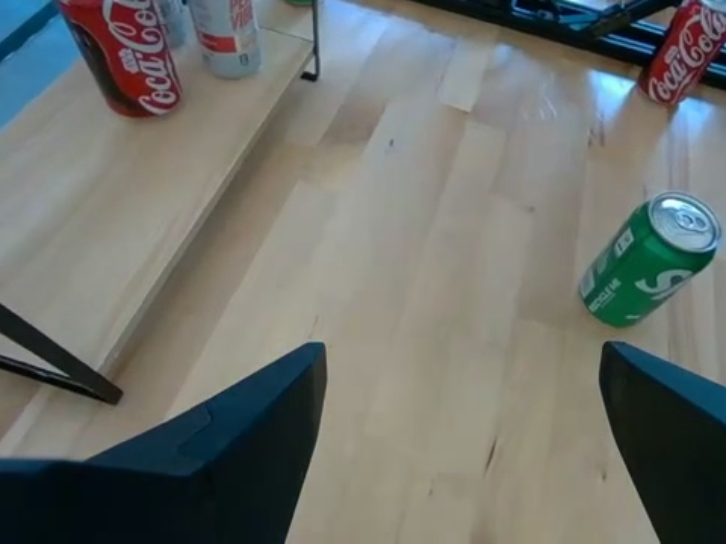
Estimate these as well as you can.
If the photo is revealed on screen with a downward wipe, which of the red can at 114,24 or the green can at 661,248 shows up first?
Answer:
the red can
If the gripper moved a little to the right in this view, would it get closer to the green can at 661,248?
Answer:
yes
As a diptych made by cutting this image in two, which panel shows the green can at 661,248, left or right?
Answer:
right
Would packing the red can at 114,24 away shrink the tally of items left of the gripper in the camera's view?
Answer:
yes
